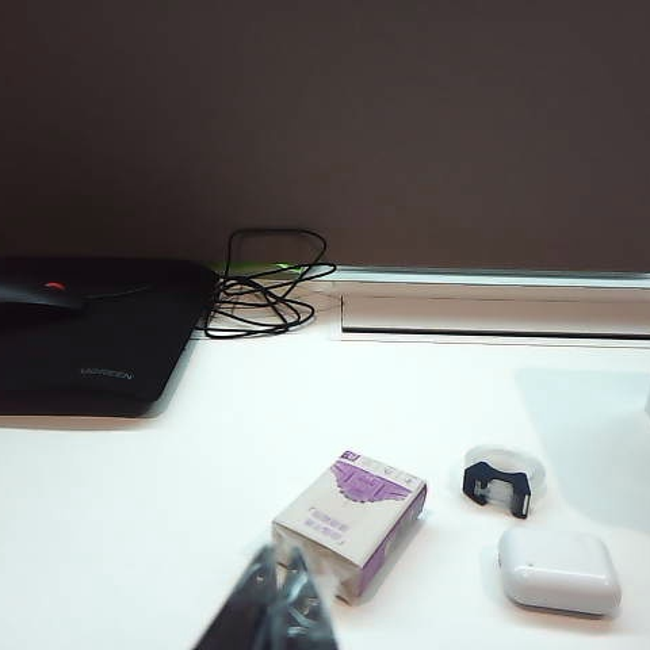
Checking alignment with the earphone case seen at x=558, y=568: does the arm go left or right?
right

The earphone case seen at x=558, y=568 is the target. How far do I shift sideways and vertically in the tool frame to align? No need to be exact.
11cm to the right and 17cm down

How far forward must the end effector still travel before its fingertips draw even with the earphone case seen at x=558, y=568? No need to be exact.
14cm

